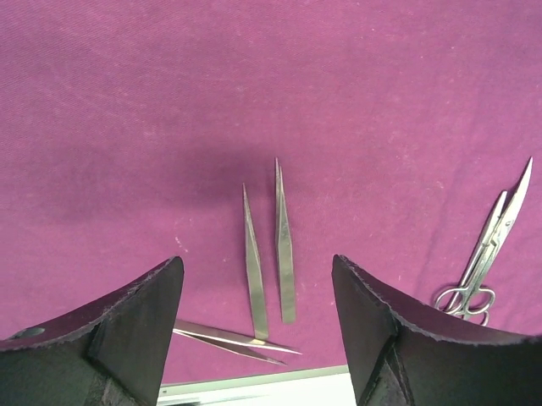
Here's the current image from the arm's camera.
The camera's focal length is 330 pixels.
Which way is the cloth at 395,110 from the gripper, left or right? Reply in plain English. Horizontally, the cloth at 395,110 is offset from the gripper to the right.
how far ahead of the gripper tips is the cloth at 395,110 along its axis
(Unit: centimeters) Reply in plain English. Along the gripper's pointing direction, the cloth at 395,110 lies ahead of the fingertips by 8.5 centimetres.
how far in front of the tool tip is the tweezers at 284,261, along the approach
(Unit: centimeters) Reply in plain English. The axial distance from the jaws to the tweezers at 284,261 is 3.8 centimetres.
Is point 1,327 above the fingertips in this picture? No.
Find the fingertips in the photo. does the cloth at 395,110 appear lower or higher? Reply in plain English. In the photo, the cloth at 395,110 appears higher than the fingertips.
